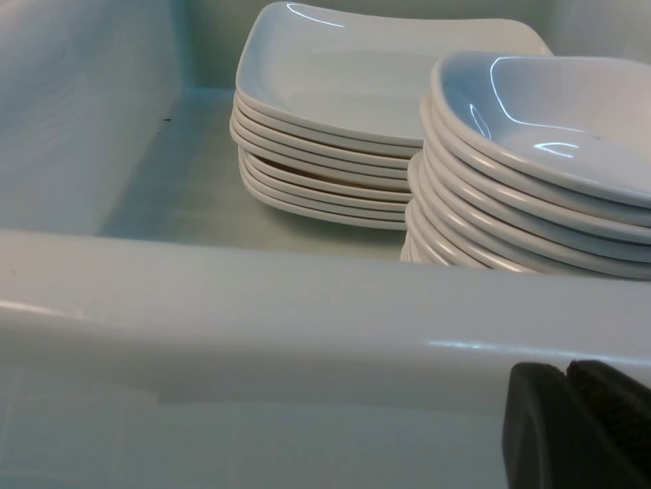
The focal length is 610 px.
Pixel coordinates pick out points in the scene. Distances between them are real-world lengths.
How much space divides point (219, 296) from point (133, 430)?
0.04 m

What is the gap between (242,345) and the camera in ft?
0.37

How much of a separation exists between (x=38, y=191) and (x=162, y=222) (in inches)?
3.52

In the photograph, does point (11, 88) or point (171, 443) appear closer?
point (171, 443)

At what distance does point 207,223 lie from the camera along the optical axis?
15.64 inches

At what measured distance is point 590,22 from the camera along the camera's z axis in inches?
18.61

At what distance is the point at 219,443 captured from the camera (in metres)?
0.14

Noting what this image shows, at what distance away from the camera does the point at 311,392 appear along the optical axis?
119 mm

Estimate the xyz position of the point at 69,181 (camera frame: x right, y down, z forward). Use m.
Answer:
(-0.147, -0.036, 0.353)

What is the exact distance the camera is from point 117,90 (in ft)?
1.38

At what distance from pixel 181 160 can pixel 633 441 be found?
0.42 meters

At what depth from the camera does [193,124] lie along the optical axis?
1.706ft

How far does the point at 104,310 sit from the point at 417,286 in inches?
2.40

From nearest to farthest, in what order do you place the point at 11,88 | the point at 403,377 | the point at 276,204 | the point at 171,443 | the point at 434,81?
1. the point at 403,377
2. the point at 171,443
3. the point at 434,81
4. the point at 11,88
5. the point at 276,204

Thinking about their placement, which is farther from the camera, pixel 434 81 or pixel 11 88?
pixel 11 88

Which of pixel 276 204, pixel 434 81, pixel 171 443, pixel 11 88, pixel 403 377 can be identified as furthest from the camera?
pixel 276 204

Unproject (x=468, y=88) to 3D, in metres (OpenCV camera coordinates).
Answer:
(0.059, -0.064, 0.255)

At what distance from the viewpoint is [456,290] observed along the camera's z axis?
12.6 cm

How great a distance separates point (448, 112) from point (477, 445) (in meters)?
0.12

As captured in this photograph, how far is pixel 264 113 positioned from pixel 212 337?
0.831 feet

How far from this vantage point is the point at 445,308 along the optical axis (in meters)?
0.12

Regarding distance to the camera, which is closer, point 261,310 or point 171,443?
point 261,310

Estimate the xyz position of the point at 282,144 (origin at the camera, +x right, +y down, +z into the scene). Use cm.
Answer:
(-2.5, -5.8, 35.7)
